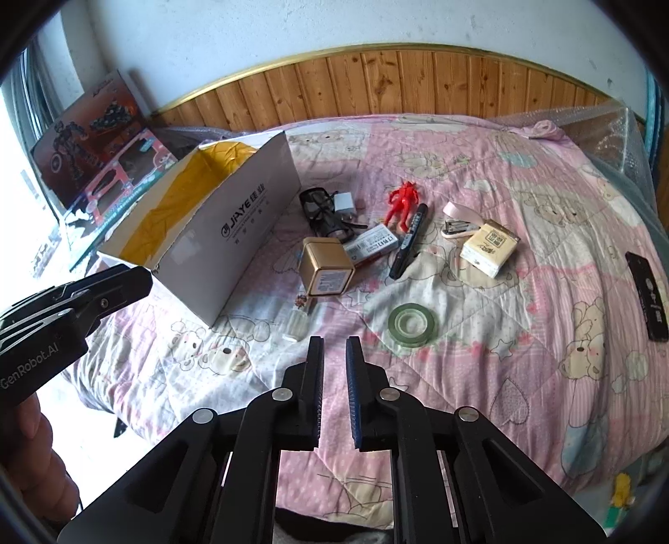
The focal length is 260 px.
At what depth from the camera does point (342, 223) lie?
34.9 centimetres

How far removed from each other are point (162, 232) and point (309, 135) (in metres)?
0.457

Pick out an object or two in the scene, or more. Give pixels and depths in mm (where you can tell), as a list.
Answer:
- dark remote [649,296]
- white charger [345,203]: 378 mm
- stapler [455,224]: 319 mm
- cream carton [490,248]: 269 mm

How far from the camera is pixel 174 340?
30.7cm

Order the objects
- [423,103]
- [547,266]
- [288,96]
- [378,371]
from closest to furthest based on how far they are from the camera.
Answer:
[378,371], [547,266], [423,103], [288,96]

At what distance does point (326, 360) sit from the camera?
0.838ft

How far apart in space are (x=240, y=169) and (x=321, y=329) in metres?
0.230

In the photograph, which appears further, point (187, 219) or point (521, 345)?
point (187, 219)

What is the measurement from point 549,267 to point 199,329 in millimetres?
485

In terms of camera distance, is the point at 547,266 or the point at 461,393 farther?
the point at 547,266

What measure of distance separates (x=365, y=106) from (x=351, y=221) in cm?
45.1

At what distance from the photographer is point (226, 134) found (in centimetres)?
70.8

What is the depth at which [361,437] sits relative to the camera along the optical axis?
2.57 inches

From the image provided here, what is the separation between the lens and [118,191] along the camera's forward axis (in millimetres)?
567

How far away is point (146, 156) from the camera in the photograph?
1.971ft

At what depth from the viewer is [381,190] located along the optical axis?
41.3 centimetres

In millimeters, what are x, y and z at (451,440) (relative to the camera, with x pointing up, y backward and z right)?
(-49, -60, 36)

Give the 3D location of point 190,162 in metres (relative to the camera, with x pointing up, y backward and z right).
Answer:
(0.239, -0.441, -0.293)
